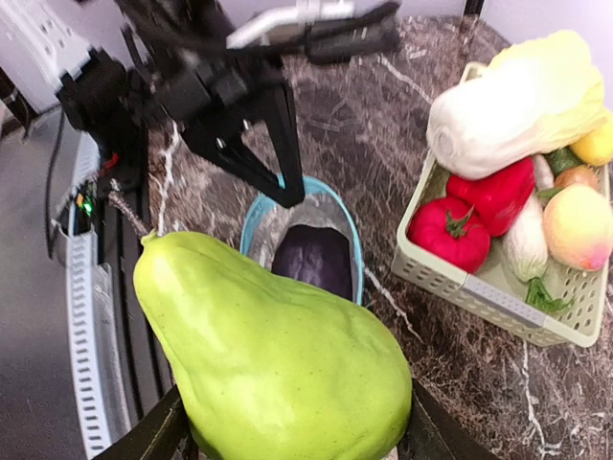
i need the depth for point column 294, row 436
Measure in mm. 63 millimeters from the camera.
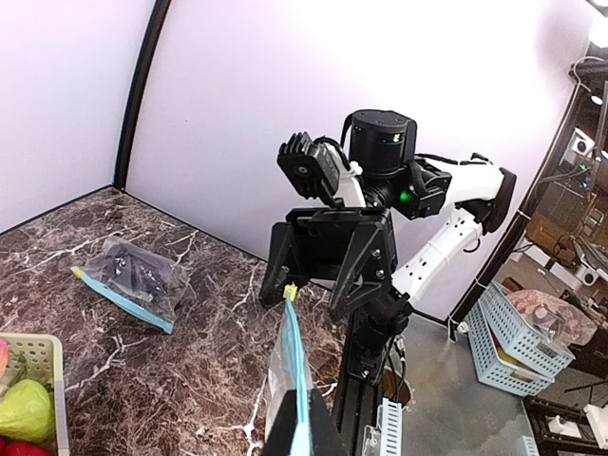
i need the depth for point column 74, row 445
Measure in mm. 262 millimeters from the camera.
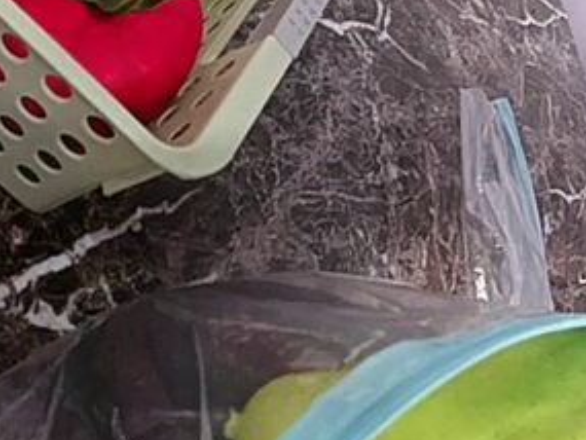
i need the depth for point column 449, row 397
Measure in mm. 108 millimeters from the camera.
